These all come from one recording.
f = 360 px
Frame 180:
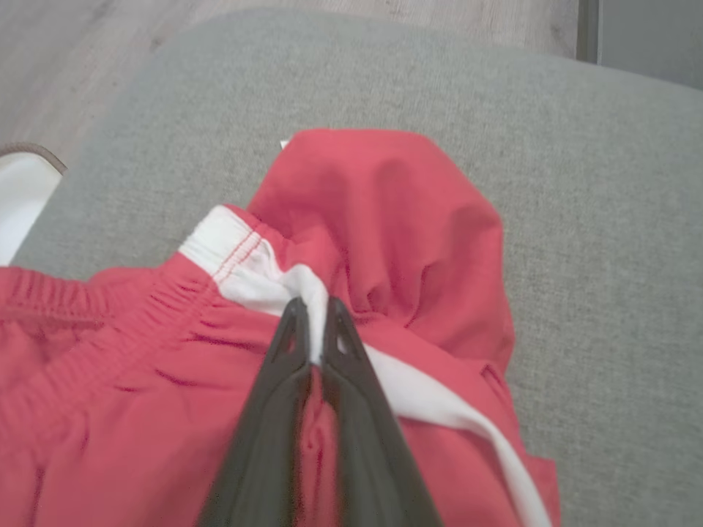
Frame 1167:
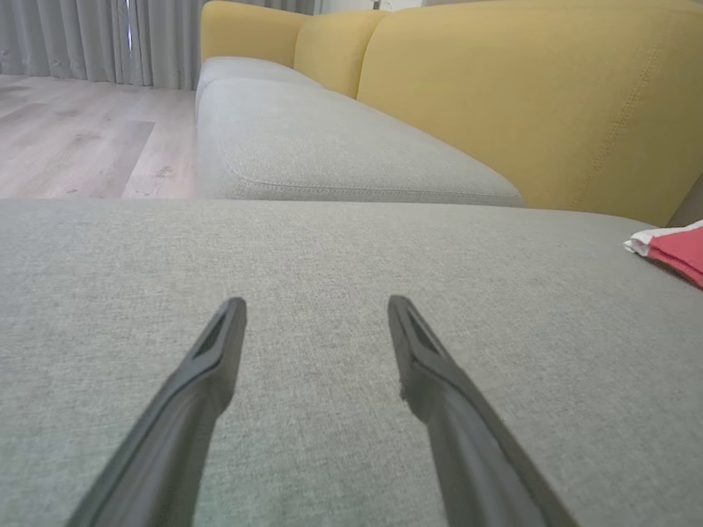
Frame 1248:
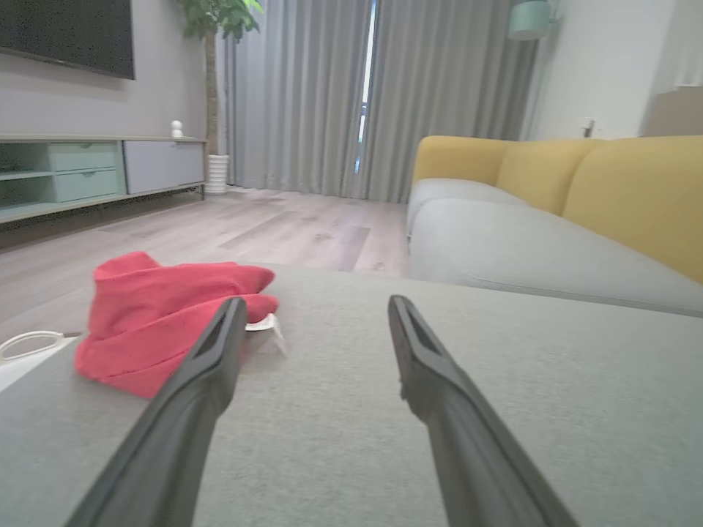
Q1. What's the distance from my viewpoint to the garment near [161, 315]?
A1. 10 in

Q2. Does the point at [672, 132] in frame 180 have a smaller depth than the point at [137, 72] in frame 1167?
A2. yes

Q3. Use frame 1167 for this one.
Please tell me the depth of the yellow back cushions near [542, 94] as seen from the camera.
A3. 28 in

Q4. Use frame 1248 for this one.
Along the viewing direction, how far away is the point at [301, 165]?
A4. 152 in

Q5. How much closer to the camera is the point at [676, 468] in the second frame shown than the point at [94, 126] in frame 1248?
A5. 79 in

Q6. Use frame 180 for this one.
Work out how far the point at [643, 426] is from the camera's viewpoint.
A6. 5 in

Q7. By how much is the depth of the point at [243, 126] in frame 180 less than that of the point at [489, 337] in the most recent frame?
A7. 8 in

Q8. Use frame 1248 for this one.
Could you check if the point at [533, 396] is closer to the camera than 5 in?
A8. no

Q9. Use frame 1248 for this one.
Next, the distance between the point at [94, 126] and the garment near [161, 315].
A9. 103 in

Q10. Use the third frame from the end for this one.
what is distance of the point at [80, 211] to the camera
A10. 6 in

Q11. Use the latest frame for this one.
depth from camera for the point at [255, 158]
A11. 153 in

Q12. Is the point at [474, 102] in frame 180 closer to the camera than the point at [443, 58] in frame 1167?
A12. yes

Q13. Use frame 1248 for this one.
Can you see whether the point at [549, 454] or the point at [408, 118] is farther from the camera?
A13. the point at [408, 118]

